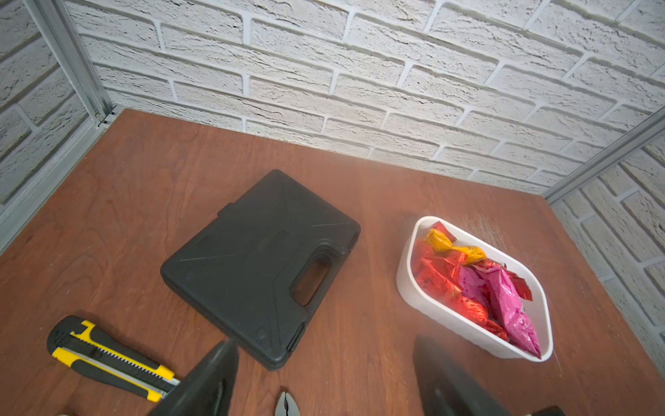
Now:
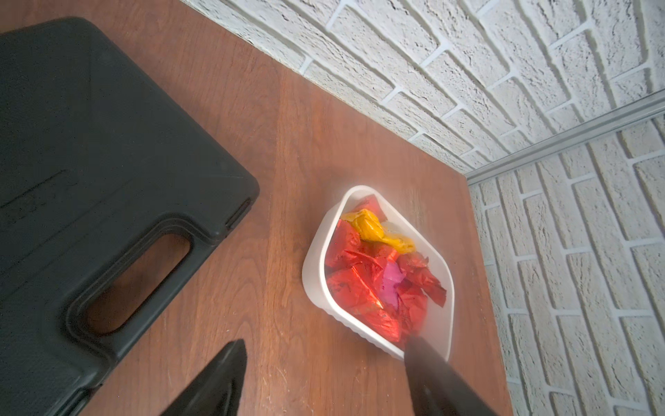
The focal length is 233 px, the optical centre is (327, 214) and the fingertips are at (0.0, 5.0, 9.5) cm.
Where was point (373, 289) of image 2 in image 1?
[451, 280]
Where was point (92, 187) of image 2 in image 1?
[292, 235]
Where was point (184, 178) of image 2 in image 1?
[324, 227]
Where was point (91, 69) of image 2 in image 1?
[283, 188]
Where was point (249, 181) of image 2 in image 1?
[355, 224]
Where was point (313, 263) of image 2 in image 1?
[403, 272]
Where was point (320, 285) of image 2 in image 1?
[411, 283]
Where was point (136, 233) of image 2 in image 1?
[310, 254]
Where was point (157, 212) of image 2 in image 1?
[316, 244]
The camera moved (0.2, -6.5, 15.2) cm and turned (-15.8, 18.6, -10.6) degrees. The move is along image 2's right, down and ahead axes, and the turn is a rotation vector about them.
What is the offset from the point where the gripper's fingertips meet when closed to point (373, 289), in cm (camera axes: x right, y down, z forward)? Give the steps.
Match in image 1: (451, 280)
Lens distortion: small
With the camera's turn undone = (451, 280) rotated by (15.8, -18.6, 10.6) degrees = (356, 223)
Shift in y = 223 - 289 = -66 px
Pixels from centre = 223 - 214 = 9 px
Depth = (focal length * move down - pixels from centre * move ahead) / shift = (233 * (-6.5) - 9 * 15.2) / (-66) = (-1514.5 - 136.8) / (-66) = -1651.3 / (-66) = 25.0 cm
Right of the camera ≈ 4.9 cm
Down from the camera ≈ 7.5 cm
Offset = (right, down, depth) - fingertips = (4.9, 7.5, 25.0) - (0.0, 5.0, 9.5) = (4.9, 2.5, 15.5) cm
Would the fingertips close on that exact spot? no
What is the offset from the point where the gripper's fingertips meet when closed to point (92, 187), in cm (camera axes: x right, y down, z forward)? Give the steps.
Match in image 1: (292, 235)
Lens distortion: small
With the camera's turn undone = (292, 235) rotated by (15.8, -18.6, 10.6) degrees = (209, 153)
Shift in x = 209 - 92 = 117 px
Pixels from centre = 209 - 327 = -118 px
Depth = (focal length * move right - pixels from centre * move ahead) / shift = (233 * 0.2 - (-118) * 15.2) / 117 = (46.6 - (-1793.6)) / 117 = 1840.2 / 117 = 15.7 cm
Right of the camera = (x - centre x) * depth / focal length = (92 - 327) * 15.7 / 233 = -15.8 cm
Down from the camera = (y - centre y) * depth / focal length = (187 - 214) * 15.7 / 233 = -1.8 cm
Offset = (right, down, depth) - fingertips = (-15.8, -1.8, 15.7) - (0.0, 5.0, 9.5) = (-15.8, -6.8, 6.2) cm
Would the fingertips close on that exact spot? no
